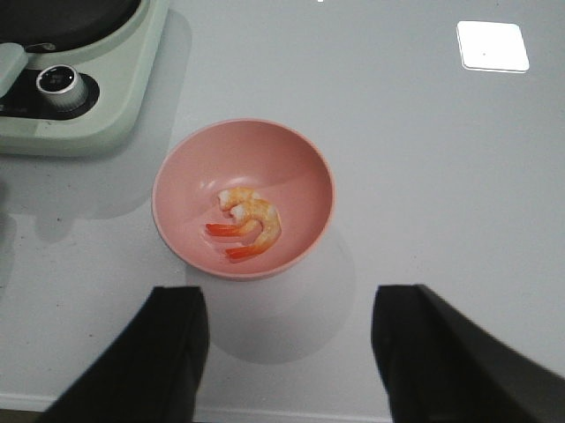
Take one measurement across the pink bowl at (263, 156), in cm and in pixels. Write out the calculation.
Actual size ≈ 13.2 cm
Edge pixels: (161, 165), (324, 230)
Size in the image = √((324 − 161)² + (230 − 165)²) = 175 px
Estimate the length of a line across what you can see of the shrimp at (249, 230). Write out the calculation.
Actual size ≈ 4.4 cm
Edge pixels: (233, 207), (264, 251)
Size in the image = √((264 − 233)² + (251 − 207)²) = 54 px
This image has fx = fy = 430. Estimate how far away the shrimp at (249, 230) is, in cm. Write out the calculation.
Depth = focal length × actual size ÷ size in the image = 430 × 4.4 ÷ 54 = 35.0 cm
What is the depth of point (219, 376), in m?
0.318
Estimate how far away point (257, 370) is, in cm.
32.0
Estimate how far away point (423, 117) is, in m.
0.434
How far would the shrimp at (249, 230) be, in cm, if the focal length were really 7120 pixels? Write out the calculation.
Depth = focal length × actual size ÷ size in the image = 7120 × 4.4 ÷ 54 = 580.1 cm
